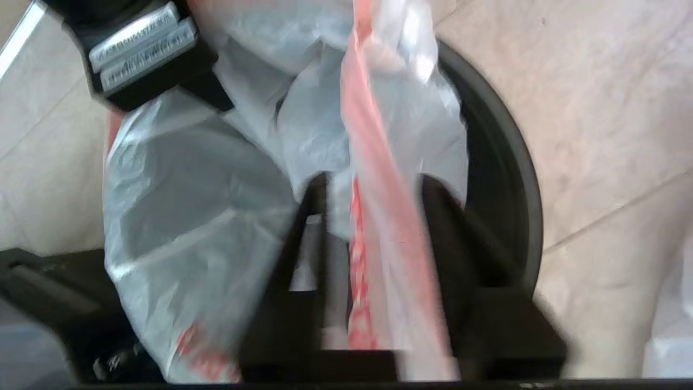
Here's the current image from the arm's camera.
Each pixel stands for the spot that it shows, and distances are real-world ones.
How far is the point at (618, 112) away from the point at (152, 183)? ~468 millimetres
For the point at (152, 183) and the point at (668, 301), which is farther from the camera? the point at (668, 301)
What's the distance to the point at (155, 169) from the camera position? ~252 millimetres
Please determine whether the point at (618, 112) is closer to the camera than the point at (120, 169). no
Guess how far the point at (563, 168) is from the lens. ~404 millimetres
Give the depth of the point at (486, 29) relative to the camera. ~413 millimetres
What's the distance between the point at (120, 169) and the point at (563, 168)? ~440 millimetres
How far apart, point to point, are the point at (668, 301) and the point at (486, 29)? ~357 millimetres
